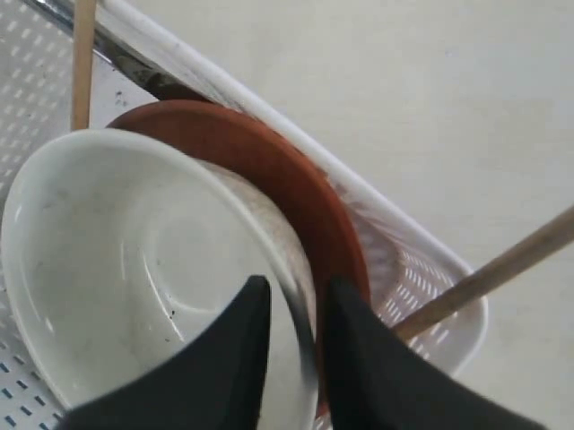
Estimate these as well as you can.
the brown plate near (x=269, y=170) z-depth ... 6.3 in
the bowl near (x=134, y=251) distance from viewpoint ... 7.5 in
the spot at (x=470, y=165) depth value ... 8.3 in
the brown plate near (x=269, y=170) / the bowl near (x=134, y=251) distance ... 2.9 in
measured depth of the spot at (x=168, y=14) ... 9.1 in
sensor-to-spot at (x=360, y=287) distance ... 6.0 in
